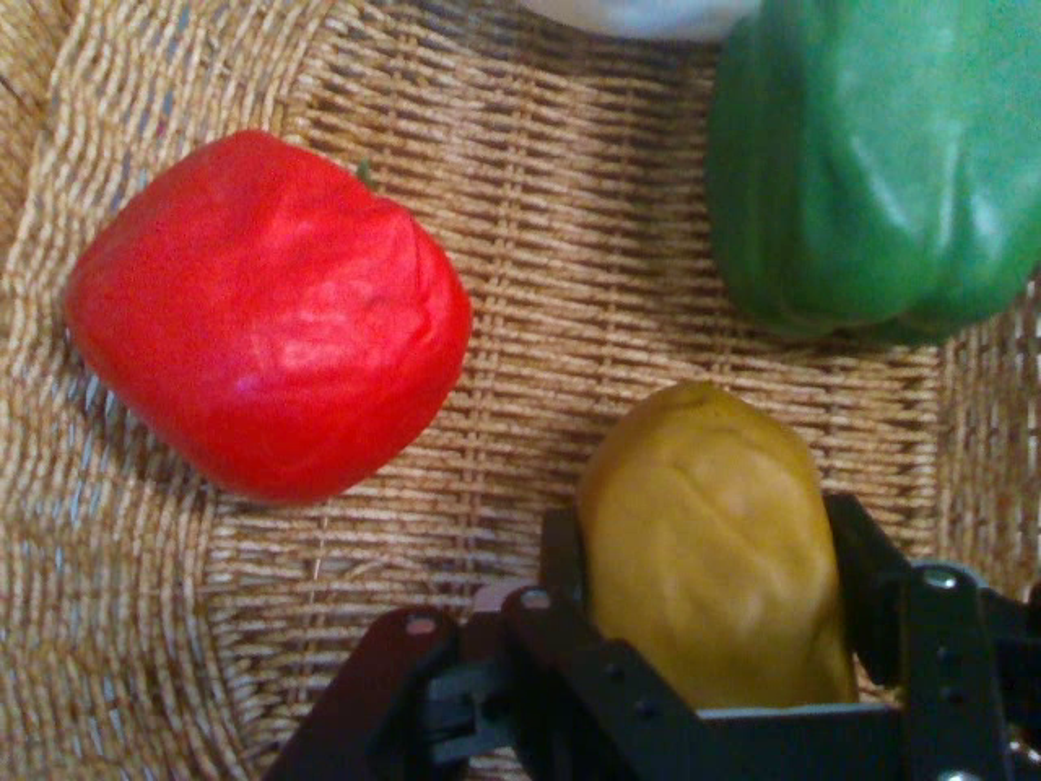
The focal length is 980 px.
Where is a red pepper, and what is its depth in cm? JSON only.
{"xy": [269, 318], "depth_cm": 18.1}
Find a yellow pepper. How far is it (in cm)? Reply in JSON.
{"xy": [716, 547], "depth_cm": 15.8}
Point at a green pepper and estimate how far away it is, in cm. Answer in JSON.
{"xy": [879, 155], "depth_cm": 19.7}
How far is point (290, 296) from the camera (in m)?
0.18
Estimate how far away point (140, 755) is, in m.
0.21
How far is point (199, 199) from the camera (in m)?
0.19
